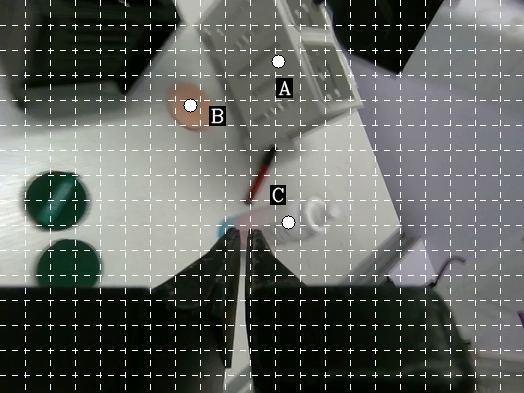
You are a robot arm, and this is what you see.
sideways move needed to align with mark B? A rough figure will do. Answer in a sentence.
The sideways correction needed to align the end effector with mark B is 3 in to the left.
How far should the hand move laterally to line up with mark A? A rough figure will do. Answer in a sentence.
The off-center distance of mark A from the gripper centerline is 1 in to the right.
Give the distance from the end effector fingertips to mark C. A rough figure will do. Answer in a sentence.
Right now, mark C is 6 in from the gripper tips.
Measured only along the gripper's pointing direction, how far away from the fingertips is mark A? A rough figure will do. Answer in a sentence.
The axial distance from the jaws to mark A is 11 in.
